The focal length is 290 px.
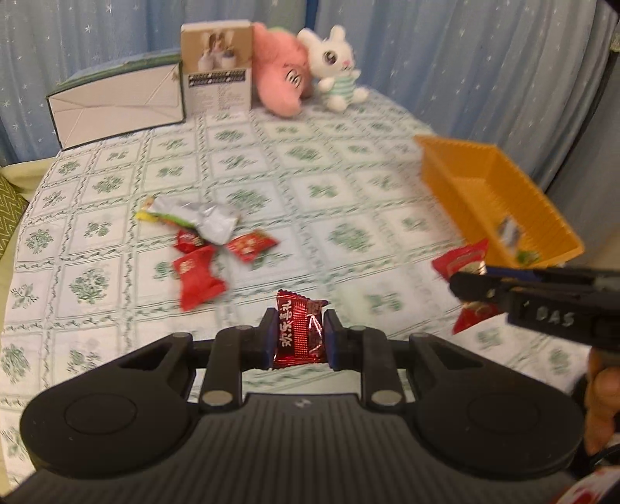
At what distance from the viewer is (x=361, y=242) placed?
1.117 feet

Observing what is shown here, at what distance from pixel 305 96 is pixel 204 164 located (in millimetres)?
341

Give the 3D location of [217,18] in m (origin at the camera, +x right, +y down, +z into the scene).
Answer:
(-0.238, -0.638, 0.603)

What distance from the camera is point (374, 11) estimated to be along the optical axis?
0.587 m

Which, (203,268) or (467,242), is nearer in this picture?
(203,268)

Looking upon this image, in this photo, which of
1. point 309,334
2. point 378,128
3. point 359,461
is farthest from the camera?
point 378,128

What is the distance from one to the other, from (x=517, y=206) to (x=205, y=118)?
0.617 meters

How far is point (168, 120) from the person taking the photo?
48.0 cm

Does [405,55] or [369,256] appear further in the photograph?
[405,55]

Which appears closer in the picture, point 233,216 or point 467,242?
point 233,216

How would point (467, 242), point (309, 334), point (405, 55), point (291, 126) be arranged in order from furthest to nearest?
point (405, 55)
point (291, 126)
point (467, 242)
point (309, 334)

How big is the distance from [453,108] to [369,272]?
0.881 meters

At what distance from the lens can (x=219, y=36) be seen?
1.355ft

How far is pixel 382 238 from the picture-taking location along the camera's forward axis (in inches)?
13.70

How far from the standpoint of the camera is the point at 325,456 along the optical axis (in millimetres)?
44

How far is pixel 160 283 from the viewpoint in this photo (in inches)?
10.77

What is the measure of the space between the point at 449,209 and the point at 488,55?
824mm

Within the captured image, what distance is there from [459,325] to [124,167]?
1.597ft

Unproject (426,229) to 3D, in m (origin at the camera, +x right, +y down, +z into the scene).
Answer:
(0.169, -0.022, 0.369)

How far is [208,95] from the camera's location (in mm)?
496

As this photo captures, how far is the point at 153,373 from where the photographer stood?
0.214ft

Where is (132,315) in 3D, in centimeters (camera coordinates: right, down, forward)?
(-16.8, 6.9, 24.5)

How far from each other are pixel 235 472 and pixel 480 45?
1116 millimetres
